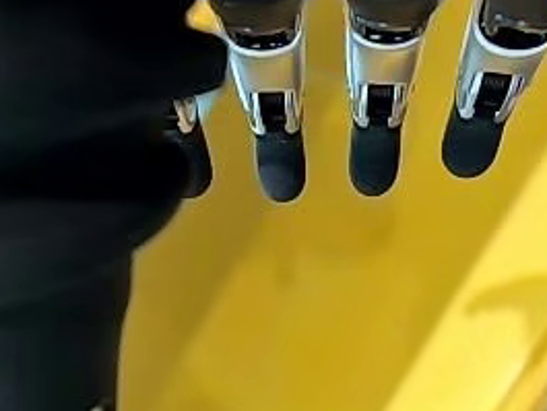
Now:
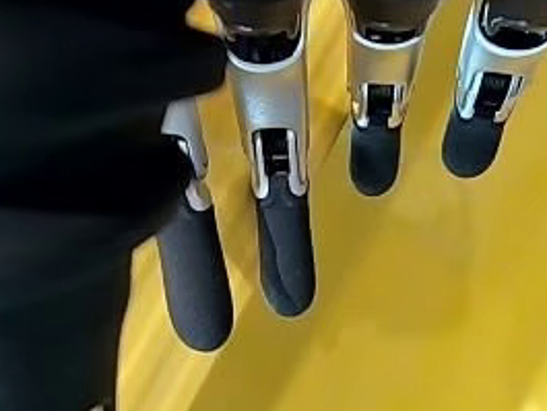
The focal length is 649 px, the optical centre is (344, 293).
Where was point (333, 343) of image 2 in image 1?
[246, 289]
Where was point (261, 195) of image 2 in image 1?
moved
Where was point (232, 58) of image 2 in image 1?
on the gripper
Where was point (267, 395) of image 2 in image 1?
[182, 337]
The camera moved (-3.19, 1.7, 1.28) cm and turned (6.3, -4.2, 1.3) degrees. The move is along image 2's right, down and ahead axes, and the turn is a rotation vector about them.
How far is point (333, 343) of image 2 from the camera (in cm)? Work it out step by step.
Match in image 1: (246, 289)
Lens distortion: small
Without the rotation = (246, 289) rotated by (-6.3, 4.2, -1.3) degrees = (295, 362)
Parallax in x = 295 - 333 = -38 px
Pixels from centre = 295 - 344 = -49 px
Depth = (focal length * move right - pixels from centre * move ahead) / parallax = (649 * (-3.19) - (-49) * 1.28) / (-38) = (-2070.31 - (-62.72)) / (-38) = -2007.59 / (-38) = 52.8 cm
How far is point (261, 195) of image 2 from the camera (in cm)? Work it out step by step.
Match in image 1: it moved, so can't triangulate
Estimated depth ~ 17.4 cm
